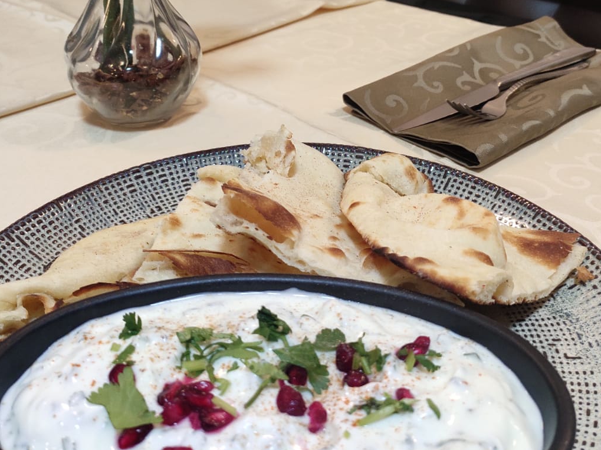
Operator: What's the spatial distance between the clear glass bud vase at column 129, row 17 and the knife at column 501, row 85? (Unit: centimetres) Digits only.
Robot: 24.7
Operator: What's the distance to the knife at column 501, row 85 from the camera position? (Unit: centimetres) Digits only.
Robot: 75.7
